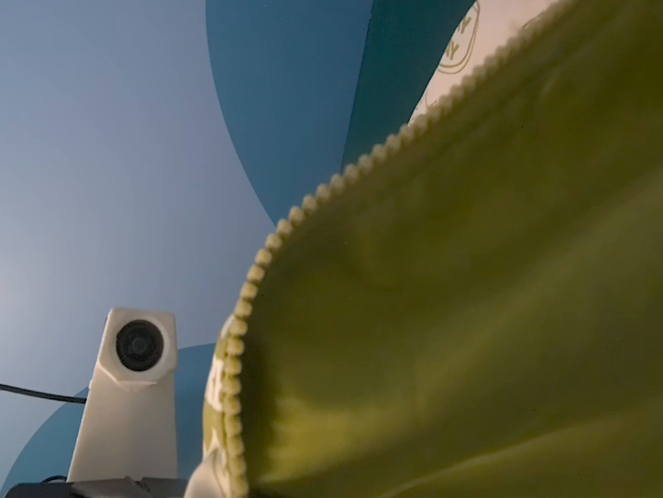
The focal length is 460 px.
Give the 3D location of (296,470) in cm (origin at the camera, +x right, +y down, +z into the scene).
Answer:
(-0.8, 4.3, 9.5)

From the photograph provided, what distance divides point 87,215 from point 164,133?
14.3cm

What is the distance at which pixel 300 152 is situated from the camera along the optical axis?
2.097 ft

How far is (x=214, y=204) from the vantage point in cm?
61.3

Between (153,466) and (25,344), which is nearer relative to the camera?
(153,466)

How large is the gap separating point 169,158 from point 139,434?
466 millimetres

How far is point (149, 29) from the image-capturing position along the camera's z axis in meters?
0.552

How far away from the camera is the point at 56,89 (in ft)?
1.721

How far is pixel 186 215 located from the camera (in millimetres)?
602

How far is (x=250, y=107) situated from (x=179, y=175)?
4.93 inches

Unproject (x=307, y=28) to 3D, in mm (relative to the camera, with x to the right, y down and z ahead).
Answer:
(-37, -268, 615)

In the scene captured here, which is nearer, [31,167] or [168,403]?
[168,403]

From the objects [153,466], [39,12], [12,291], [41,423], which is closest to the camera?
[153,466]

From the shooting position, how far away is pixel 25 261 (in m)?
0.541

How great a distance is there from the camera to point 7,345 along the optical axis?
0.549 meters

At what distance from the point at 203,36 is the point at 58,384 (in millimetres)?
483

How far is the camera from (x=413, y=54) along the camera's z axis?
45.8 cm
